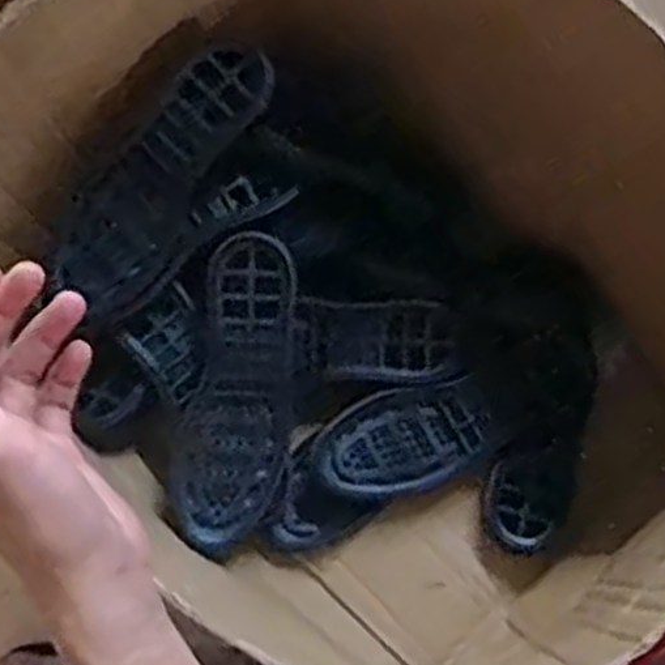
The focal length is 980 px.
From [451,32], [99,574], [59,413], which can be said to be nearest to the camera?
[99,574]

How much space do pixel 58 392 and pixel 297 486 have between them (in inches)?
16.78

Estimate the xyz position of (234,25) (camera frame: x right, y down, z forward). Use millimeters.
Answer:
(-74, -231, 742)

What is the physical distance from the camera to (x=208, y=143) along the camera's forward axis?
2.511 feet

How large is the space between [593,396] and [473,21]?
1.092 ft

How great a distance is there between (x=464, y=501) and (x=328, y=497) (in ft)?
0.402

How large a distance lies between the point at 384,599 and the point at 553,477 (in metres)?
0.180

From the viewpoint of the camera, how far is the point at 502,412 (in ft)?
2.771

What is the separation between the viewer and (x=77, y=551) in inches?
12.84

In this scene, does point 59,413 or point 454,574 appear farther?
point 454,574

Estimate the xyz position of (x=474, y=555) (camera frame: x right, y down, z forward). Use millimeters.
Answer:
(124, 195, 844)

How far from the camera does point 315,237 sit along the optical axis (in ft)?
2.648

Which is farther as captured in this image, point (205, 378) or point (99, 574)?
point (205, 378)

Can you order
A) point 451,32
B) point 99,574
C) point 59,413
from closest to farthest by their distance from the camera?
point 99,574
point 59,413
point 451,32

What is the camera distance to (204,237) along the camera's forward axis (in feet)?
2.571

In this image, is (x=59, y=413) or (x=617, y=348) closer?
(x=59, y=413)

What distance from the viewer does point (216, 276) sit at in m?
0.792

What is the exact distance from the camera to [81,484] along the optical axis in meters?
0.339

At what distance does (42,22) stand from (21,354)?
325 millimetres

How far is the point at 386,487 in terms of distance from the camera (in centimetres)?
83.5

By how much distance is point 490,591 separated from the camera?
32.85 inches

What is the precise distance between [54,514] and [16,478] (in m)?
0.017

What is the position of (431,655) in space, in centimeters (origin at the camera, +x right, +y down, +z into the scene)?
(8.5, 27.6, 82.6)
